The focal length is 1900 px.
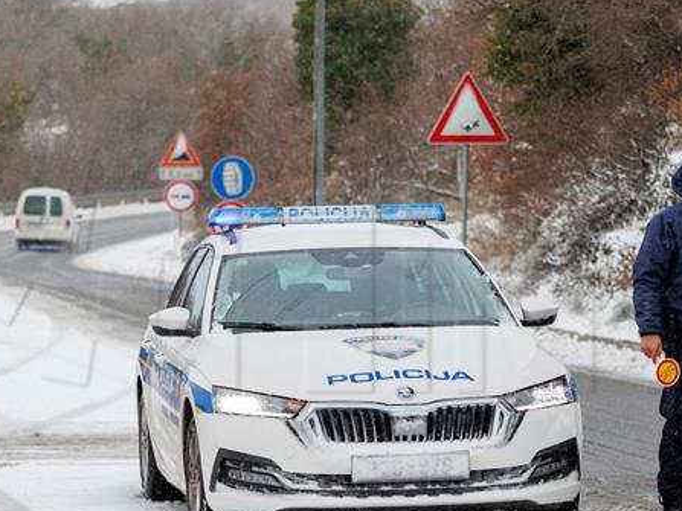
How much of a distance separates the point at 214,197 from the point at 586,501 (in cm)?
5588

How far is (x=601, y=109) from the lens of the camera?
94.3 ft

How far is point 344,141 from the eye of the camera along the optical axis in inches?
1873

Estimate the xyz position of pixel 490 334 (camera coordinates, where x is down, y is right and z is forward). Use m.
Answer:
(0.39, 0.74, 9.40)

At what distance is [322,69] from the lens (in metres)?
32.2

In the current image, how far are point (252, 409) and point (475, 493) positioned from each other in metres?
1.09

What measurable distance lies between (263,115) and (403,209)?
47.1 meters

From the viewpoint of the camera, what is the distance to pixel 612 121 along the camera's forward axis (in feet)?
93.4

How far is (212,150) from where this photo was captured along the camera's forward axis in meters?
63.5

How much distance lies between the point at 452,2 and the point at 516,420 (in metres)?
25.2

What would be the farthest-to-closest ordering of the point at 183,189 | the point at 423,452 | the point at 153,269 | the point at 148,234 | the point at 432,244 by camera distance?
the point at 148,234
the point at 153,269
the point at 183,189
the point at 432,244
the point at 423,452

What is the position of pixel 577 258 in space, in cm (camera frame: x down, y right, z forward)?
(5, 360, 2909)

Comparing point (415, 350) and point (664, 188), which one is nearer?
point (415, 350)

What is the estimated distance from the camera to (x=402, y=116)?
4449 cm

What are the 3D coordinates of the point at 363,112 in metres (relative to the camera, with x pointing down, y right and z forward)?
(-3.71, 0.59, 49.39)

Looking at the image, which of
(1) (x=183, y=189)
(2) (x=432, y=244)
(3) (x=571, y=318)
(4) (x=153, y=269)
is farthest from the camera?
(4) (x=153, y=269)

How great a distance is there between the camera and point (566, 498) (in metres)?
8.90

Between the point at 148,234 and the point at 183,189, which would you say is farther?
the point at 148,234

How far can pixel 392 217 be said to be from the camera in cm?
1055

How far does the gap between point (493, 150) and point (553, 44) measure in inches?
115

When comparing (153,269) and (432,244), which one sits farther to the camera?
(153,269)

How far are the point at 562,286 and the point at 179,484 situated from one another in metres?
19.8

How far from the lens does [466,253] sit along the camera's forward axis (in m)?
10.3
